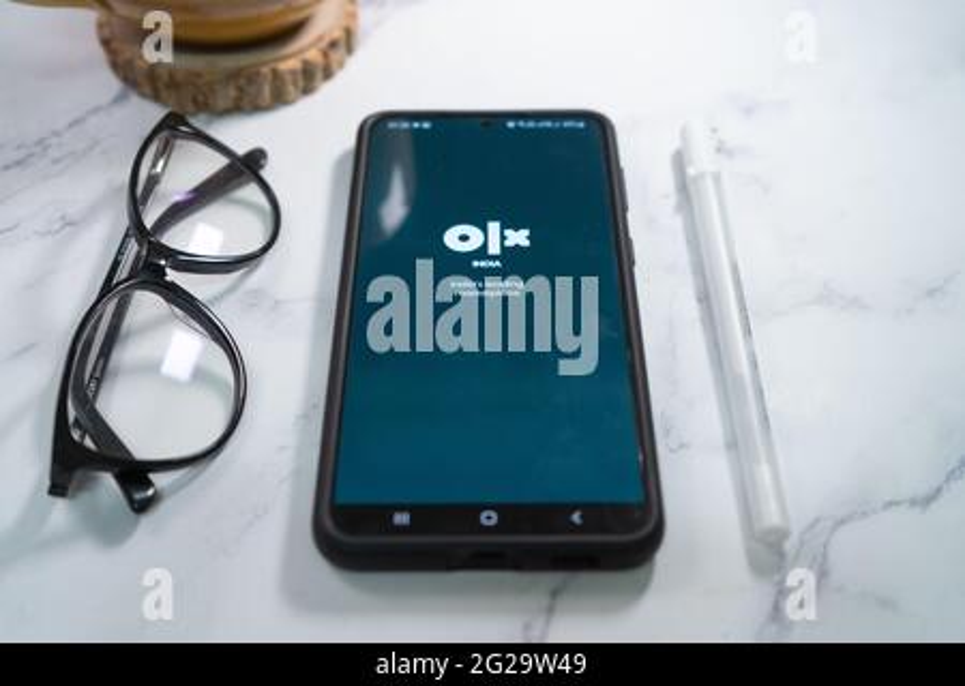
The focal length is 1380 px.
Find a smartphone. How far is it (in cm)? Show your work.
Pixel: (485, 352)
Opposite edges: (485, 112), (490, 567)
Size in pixels = √((490 − 485)² + (567 − 112)²) = 455 px
Physical size ≈ 12.5 cm
Depth = focal length × physical size ÷ size in pixels = 1380 × 12.5 ÷ 455 = 37.9 cm
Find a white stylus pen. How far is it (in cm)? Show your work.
Pixel: (734, 339)
Opposite edges: (695, 121), (773, 545)
Size in pixels = √((773 − 695)² + (545 − 121)²) = 431 px
Physical size ≈ 12.2 cm
Depth = focal length × physical size ÷ size in pixels = 1380 × 12.2 ÷ 431 = 39.1 cm
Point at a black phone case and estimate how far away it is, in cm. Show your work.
Pixel: (485, 543)
Opposite edges: (481, 564), (498, 114)
Size in pixels = √((498 − 481)² + (564 − 114)²) = 450 px
Physical size ≈ 11.4 cm
Depth = focal length × physical size ÷ size in pixels = 1380 × 11.4 ÷ 450 = 35.0 cm
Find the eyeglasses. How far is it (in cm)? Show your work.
Pixel: (157, 322)
Opposite edges: (127, 502), (213, 138)
Size in pixels = √((213 − 127)² + (502 − 138)²) = 374 px
Physical size ≈ 10.7 cm
Depth = focal length × physical size ÷ size in pixels = 1380 × 10.7 ÷ 374 = 39.5 cm
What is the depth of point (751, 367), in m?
0.388
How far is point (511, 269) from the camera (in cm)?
39.8
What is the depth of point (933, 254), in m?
0.418
